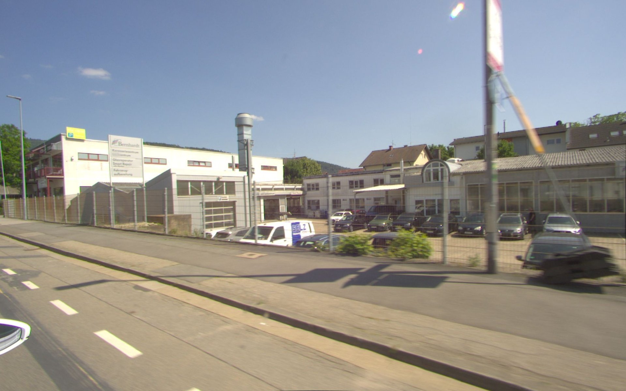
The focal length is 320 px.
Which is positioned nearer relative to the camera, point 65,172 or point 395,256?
point 395,256

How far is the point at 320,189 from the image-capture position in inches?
1972

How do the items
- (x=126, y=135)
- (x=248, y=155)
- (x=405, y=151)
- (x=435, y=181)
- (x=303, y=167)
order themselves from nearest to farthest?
(x=126, y=135), (x=248, y=155), (x=435, y=181), (x=405, y=151), (x=303, y=167)

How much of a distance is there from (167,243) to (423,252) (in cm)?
723

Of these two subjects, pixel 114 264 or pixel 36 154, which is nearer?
pixel 114 264

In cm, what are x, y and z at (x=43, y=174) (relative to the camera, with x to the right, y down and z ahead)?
(-3265, -308, 3866)

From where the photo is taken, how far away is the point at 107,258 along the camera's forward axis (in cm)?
795

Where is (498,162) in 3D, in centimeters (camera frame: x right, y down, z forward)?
(284, -58, 492)

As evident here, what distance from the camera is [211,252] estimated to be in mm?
7931

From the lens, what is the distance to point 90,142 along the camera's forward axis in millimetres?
40279

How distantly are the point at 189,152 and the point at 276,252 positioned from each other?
47881mm

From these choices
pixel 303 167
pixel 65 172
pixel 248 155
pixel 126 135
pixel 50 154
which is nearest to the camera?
pixel 126 135

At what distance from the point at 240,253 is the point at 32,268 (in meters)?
4.69

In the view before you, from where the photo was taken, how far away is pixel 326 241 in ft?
23.8

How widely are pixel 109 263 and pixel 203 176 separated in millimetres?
16225

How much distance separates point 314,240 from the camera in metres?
7.47

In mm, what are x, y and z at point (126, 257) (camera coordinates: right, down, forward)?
(-4658, 1346, 7962)

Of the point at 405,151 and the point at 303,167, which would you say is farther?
the point at 303,167

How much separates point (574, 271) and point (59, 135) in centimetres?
4995

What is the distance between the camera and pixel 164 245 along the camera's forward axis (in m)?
9.27

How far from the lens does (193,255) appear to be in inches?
303

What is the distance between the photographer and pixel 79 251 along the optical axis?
9066 millimetres

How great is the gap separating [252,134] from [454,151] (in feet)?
160
